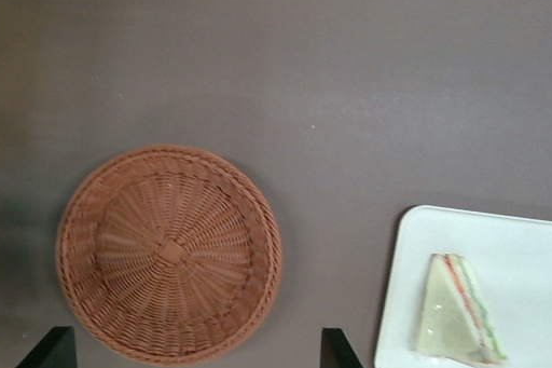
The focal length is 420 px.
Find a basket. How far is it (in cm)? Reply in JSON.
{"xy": [170, 250], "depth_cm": 58.0}
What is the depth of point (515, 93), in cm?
56.2
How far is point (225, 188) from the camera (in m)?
0.556
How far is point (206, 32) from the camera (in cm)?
55.8
